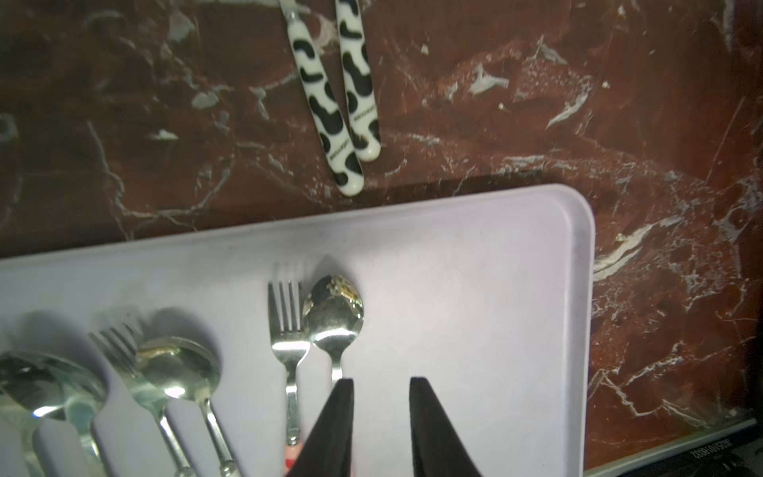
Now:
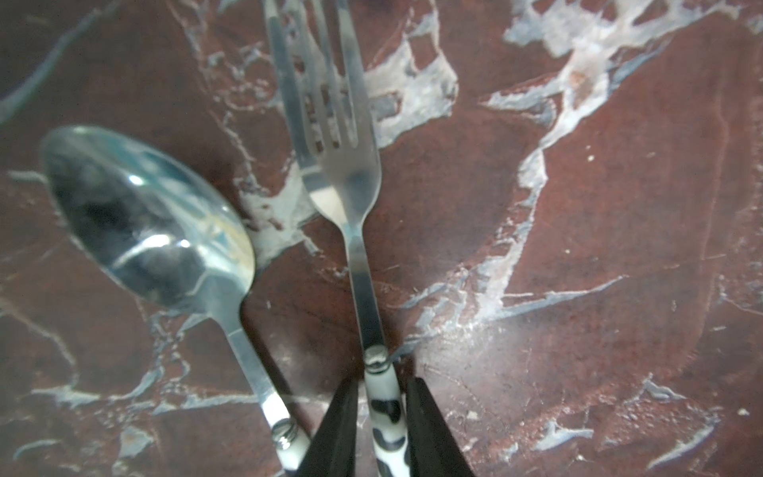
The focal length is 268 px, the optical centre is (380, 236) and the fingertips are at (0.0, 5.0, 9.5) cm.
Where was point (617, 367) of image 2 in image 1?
[519, 26]
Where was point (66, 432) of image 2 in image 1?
out of view
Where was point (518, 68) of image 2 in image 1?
out of view
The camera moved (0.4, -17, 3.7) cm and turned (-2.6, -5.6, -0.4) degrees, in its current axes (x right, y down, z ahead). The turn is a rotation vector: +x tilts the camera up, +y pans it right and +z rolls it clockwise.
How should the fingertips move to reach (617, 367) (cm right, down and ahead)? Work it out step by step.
Same point in image 1: (519, 26)
Lens distortion: small
With the camera's turn undone = (519, 26) rotated by (2.6, 5.6, 0.4) degrees = (562, -7)
Parallax in y = -7 - 367 = -374 px
Pixels from centre = -7 - 236 = -243 px
Depth = (focal length * move down - pixels from centre * move ahead) / parallax = (268 * (-17) - (-243) * 3.7) / (-374) = (-4556 - (-899.1)) / (-374) = -3656.9 / (-374) = 9.8 cm
Right of the camera: about 8.7 cm
Down from the camera: about 4.5 cm
Offset = (right, down, depth) - fingertips = (8.7, 4.5, 9.8) - (0.0, 5.0, 9.5) = (8.7, -0.5, 0.3) cm
Would the fingertips close on that exact spot? no
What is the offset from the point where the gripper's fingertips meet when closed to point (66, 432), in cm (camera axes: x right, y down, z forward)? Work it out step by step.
Same point in image 1: out of view, so can't triangulate
Depth by eye: about 9.2 cm
Right of the camera: about -10.9 cm
Down from the camera: about 6.3 cm
Offset = (right, down, depth) - fingertips = (-10.9, 6.3, 9.2) - (0.0, 5.0, 9.5) = (-10.9, 1.3, -0.3) cm
Would the fingertips close on that exact spot? no
